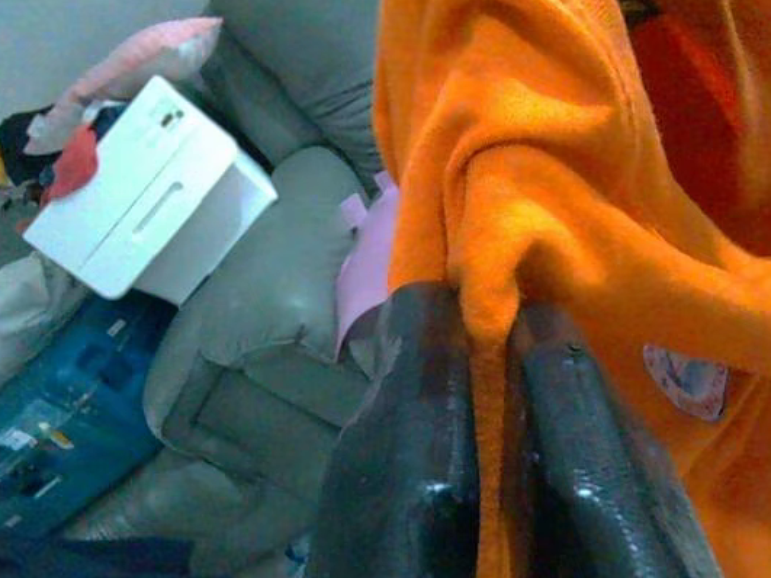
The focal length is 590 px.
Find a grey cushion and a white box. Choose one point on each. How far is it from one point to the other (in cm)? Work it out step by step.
Grey cushion: pixel (296, 0), depth: about 97.0 cm
White box: pixel (174, 193), depth: about 95.9 cm
Offset across the image: about 37.9 cm
Depth offset = 97.0 - 95.9 = 1.1 cm
Straight-line distance = sqrt(offset across the image^2 + depth offset^2) = sqrt(37.9^2 + 1.1^2) = 37.9 cm
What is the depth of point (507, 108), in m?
0.09
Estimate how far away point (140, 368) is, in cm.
101.1
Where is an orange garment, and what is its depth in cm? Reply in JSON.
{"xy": [548, 192], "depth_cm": 8.8}
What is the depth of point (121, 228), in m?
0.95
